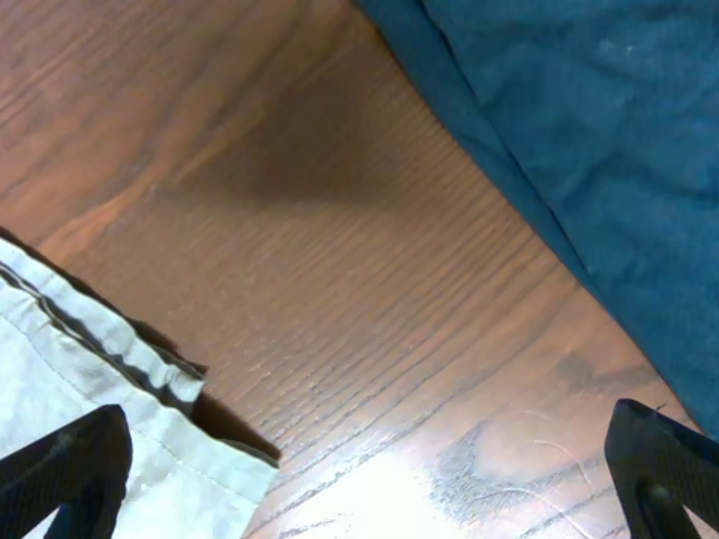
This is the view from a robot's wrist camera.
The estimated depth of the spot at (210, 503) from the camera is nine inches.
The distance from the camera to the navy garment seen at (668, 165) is nine inches.
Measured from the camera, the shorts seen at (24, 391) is nine inches away.
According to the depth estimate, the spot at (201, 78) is nine inches from the camera.
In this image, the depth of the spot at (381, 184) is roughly nine inches.
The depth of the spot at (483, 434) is nine inches.
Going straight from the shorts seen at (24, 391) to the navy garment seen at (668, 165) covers thirteen inches.
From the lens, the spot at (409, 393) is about nine inches away.
